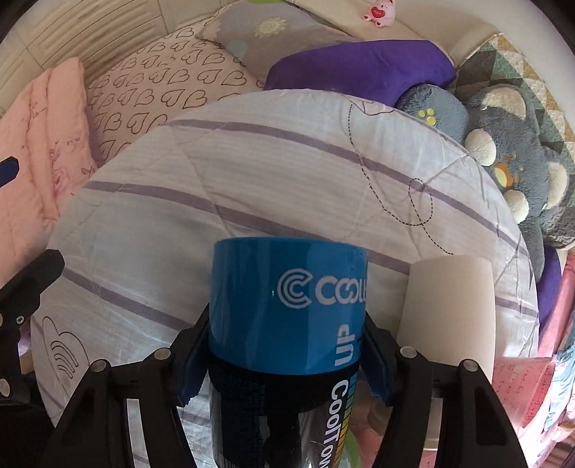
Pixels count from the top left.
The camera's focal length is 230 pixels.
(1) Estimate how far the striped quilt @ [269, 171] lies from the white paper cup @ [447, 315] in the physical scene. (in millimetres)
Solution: 124 millimetres
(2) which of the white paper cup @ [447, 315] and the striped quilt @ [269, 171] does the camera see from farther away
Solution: the striped quilt
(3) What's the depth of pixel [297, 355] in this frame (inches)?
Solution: 2.5 inches
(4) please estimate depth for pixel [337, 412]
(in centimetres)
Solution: 6.5 centimetres
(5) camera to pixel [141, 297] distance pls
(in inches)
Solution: 4.5 inches
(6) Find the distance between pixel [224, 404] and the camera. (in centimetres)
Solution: 6.2 centimetres
